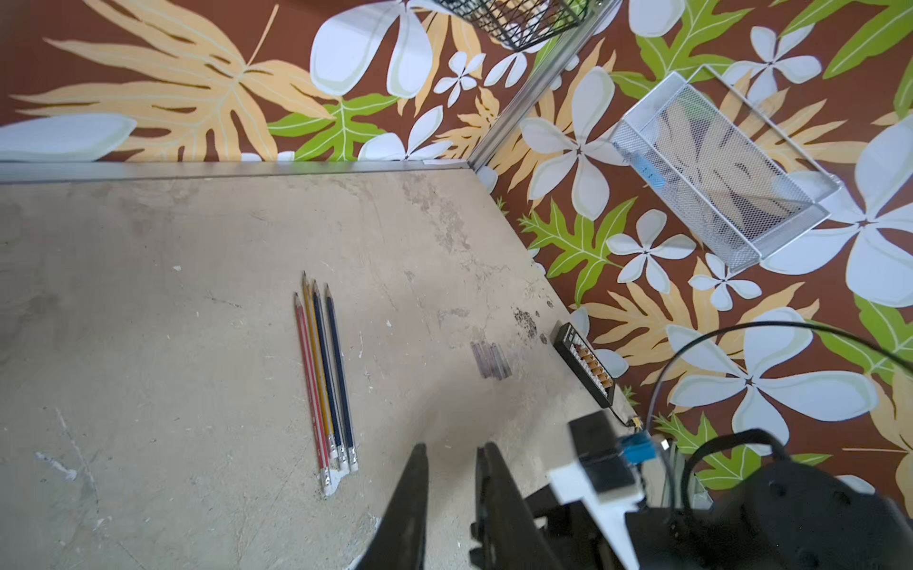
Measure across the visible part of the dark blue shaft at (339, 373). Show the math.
Actual span: about 15.1 cm
Opposite edges: (330, 296), (349, 447)
Apparent span = sqrt((349 - 330)^2 + (447 - 296)^2) = 152 px
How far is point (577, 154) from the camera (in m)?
0.663
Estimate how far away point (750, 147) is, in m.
0.500
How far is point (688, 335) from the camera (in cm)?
61.6
